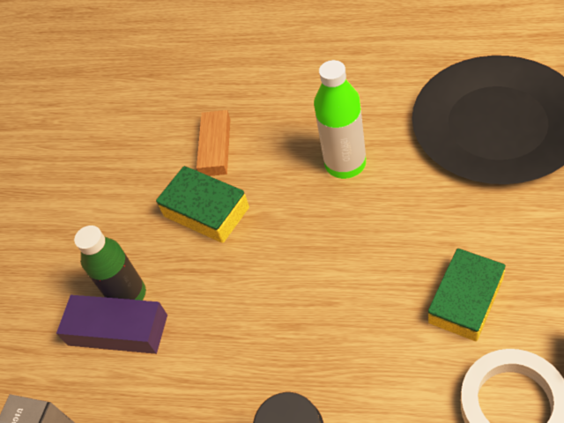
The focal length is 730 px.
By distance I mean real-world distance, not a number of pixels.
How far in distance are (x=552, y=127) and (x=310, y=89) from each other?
343mm

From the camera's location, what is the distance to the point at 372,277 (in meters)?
0.878

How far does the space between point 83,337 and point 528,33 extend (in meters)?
0.753

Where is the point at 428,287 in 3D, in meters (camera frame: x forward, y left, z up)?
(0.857, -0.173, -0.090)

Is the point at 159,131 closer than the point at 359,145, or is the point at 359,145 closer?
the point at 359,145

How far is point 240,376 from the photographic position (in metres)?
0.832

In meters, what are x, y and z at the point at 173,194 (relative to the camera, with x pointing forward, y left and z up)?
(0.951, 0.141, 0.022)

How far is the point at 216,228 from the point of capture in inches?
35.89

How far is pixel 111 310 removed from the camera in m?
0.869

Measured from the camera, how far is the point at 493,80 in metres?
1.016

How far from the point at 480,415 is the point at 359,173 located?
0.361m

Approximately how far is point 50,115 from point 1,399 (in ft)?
1.483

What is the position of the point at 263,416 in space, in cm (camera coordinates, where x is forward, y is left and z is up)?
(66.5, 1.7, -18.6)

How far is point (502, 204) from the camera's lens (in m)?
0.906

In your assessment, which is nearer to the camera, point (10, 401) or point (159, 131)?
point (10, 401)

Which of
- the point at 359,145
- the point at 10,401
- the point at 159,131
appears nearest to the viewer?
the point at 10,401

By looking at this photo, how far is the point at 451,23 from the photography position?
1104 mm

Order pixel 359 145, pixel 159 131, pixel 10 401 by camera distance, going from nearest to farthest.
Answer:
pixel 10 401 → pixel 359 145 → pixel 159 131

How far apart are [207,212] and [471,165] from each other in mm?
344

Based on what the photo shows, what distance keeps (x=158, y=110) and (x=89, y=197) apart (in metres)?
0.173

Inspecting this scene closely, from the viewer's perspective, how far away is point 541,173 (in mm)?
904

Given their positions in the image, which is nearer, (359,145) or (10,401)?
(10,401)

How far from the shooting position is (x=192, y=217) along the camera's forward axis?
926 mm
